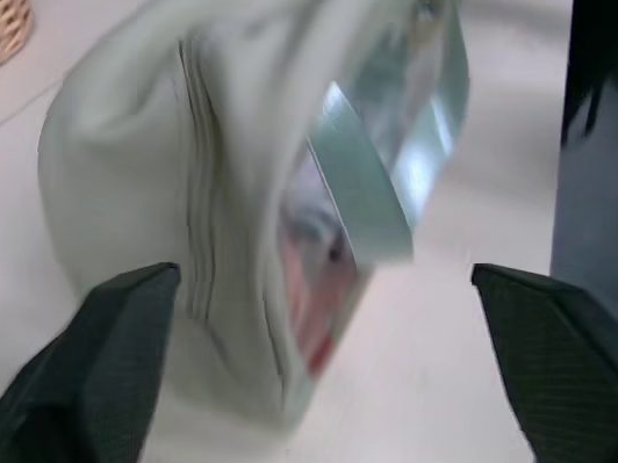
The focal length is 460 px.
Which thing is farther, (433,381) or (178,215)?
(433,381)

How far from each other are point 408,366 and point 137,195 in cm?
16.1

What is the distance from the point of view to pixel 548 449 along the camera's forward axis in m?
0.077

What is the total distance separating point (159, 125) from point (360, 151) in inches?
2.11

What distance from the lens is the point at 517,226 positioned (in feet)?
0.974

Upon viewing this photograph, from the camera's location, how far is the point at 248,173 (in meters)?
0.102

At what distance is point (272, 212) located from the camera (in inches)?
4.15

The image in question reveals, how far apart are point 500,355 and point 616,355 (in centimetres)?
3.0

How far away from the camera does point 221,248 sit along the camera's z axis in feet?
0.377

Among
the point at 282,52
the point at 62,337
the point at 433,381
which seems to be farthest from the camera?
the point at 433,381

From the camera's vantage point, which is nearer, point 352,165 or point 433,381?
point 352,165

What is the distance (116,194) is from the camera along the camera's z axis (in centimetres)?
11.3

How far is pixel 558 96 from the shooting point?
0.409 metres

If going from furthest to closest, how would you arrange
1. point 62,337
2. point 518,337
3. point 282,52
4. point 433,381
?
point 433,381 > point 282,52 > point 518,337 > point 62,337

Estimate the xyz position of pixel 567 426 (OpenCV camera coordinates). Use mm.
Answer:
(40, 31, 72)

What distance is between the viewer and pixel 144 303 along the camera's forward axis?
0.080m

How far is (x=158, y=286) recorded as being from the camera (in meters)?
0.087

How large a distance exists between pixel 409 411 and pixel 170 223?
0.493 ft

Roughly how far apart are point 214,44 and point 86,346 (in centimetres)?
7.1

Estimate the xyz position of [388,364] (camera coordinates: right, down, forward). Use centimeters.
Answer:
(3.8, 6.5, 22.2)

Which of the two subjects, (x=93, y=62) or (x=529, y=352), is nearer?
(x=529, y=352)

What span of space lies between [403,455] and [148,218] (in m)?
0.153

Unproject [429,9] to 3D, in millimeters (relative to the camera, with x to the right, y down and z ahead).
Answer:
(46, -85, 180)
